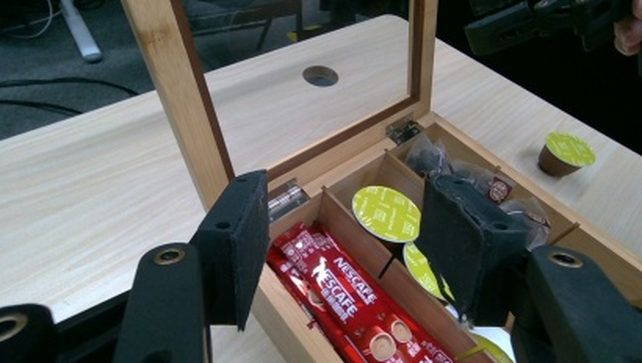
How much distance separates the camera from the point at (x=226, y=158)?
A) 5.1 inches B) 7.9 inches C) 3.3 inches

B) 7.9 inches

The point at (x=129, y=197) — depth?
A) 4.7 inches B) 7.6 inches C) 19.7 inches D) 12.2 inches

D) 12.2 inches

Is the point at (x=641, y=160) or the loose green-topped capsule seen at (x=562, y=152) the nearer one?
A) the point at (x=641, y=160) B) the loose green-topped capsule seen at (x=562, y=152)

B) the loose green-topped capsule seen at (x=562, y=152)

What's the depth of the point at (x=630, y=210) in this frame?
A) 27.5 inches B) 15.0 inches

B) 15.0 inches

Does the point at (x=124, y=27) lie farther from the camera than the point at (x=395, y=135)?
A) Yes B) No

A) Yes

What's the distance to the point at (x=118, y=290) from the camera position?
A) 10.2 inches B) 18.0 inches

A) 10.2 inches

